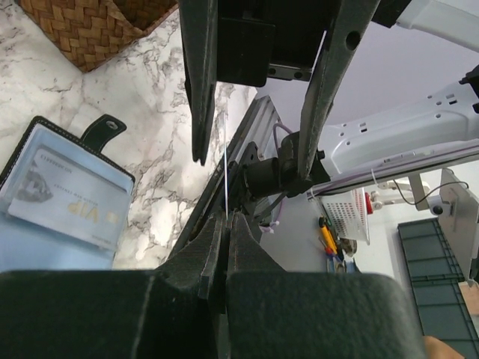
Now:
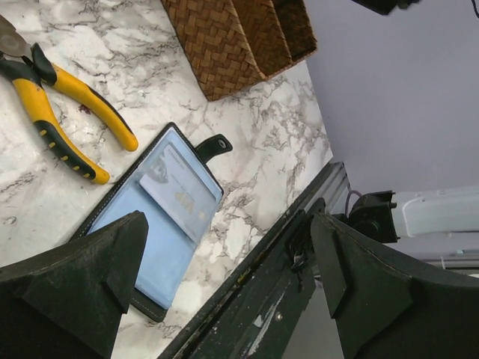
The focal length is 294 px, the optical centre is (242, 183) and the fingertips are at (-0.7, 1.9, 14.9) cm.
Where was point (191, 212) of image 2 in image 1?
[97, 219]
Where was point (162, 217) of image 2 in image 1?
[57, 240]
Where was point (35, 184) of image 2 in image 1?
out of view
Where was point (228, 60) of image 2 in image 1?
[87, 17]
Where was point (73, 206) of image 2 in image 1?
out of view
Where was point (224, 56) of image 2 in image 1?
[79, 12]
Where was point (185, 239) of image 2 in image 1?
[98, 251]
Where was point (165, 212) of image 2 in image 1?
[59, 233]
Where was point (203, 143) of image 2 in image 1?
[89, 131]
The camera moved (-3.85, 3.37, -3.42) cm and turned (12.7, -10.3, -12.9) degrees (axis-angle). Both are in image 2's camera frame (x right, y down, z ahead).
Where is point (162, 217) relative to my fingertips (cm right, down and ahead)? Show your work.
In image 1: (57, 240)
Lens distortion: small
Corrected for the turn = (57, 240) rotated by (-12.7, 10.3, 12.9) degrees = (102, 266)
Disparity in x = 102 - 162 = -60 px
Pixels from centre = 102 - 242 = -140 px
Depth = (focal length · move right - pixels from centre · move ahead) / disparity = (294 · (-3.85) - (-140) · (-3.42)) / (-60) = (-1131.9 - 478.8) / (-60) = -1610.7 / (-60) = 26.8 cm
Right of the camera = (x - centre x) · depth / focal length = (162 - 242) · 26.8 / 294 = -7.3 cm
Down from the camera = (y - centre y) · depth / focal length = (217 - 183) · 26.8 / 294 = 3.1 cm
From the fingertips = (right, down, depth) - fingertips = (-7.3, 3.1, 26.8) - (-0.7, 1.9, 14.9) = (-6.6, 1.2, 11.9) cm
Would the fingertips close on that exact spot? no
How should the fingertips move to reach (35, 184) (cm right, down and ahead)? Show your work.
In image 1: out of view, so can't triangulate
Depth by eye ≈ 19.1 cm
Right of the camera ≈ -13.6 cm
Down from the camera ≈ 0.1 cm
From the fingertips = (right, down, depth) - fingertips = (-13.6, 0.1, 19.1) - (-0.7, 1.9, 14.9) = (-12.9, -1.8, 4.2) cm
Would the fingertips close on that exact spot? no
